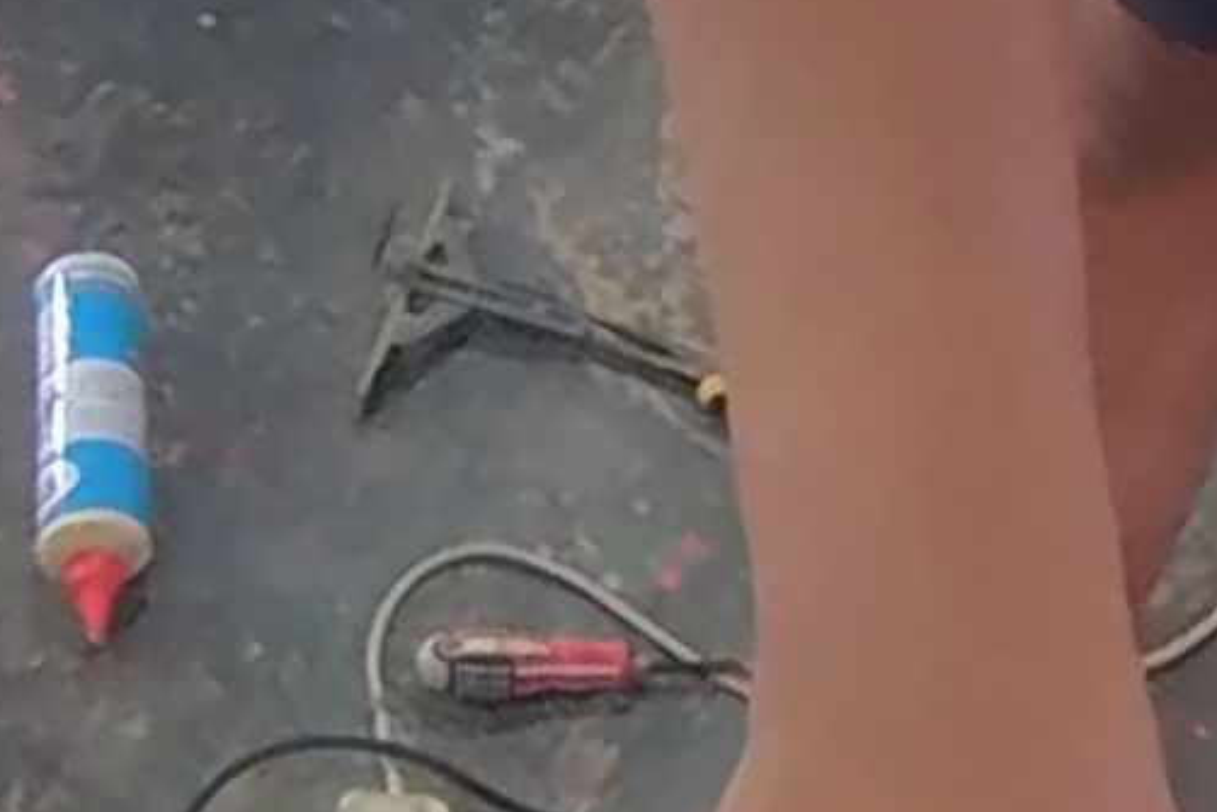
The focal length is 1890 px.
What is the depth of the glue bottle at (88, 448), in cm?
114.2
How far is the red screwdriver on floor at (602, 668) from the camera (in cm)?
102.7
